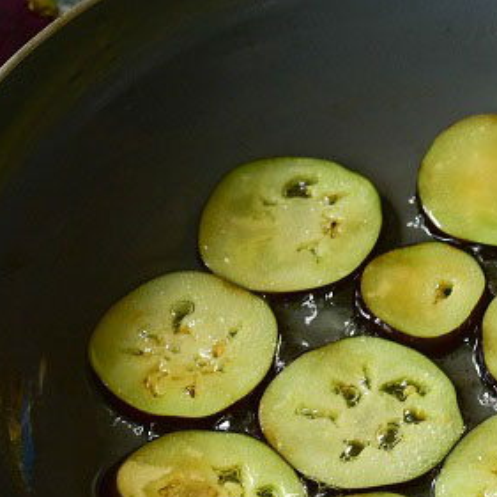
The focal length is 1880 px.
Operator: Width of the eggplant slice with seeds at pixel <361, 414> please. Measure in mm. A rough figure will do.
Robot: Roughly 50 mm.
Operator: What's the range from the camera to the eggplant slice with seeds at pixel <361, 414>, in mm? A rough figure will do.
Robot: 472 mm, roughly.
